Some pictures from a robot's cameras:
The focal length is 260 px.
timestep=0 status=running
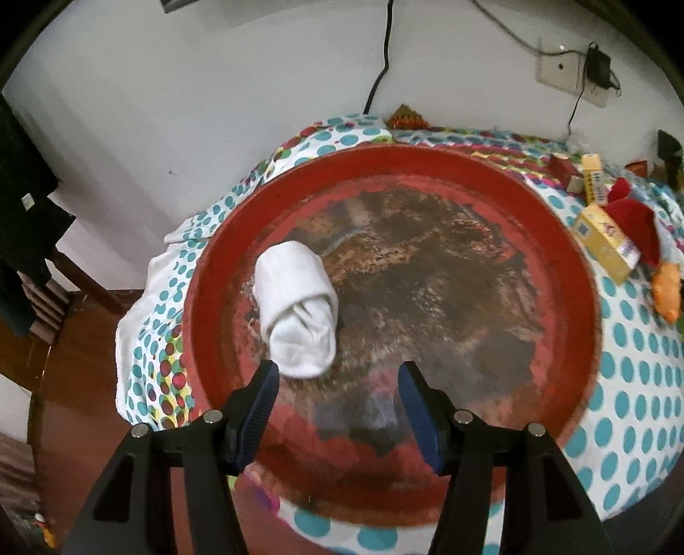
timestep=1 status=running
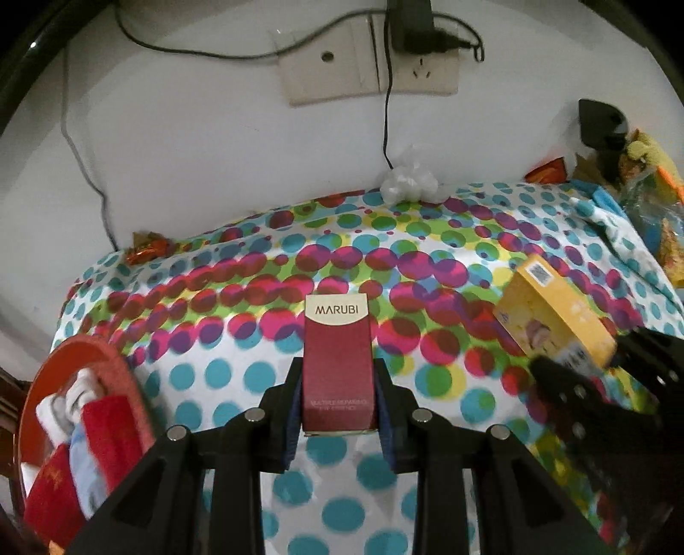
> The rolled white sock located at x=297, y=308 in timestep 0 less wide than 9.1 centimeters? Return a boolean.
True
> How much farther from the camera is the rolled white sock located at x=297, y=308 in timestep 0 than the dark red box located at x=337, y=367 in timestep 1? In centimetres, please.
4.9 centimeters.
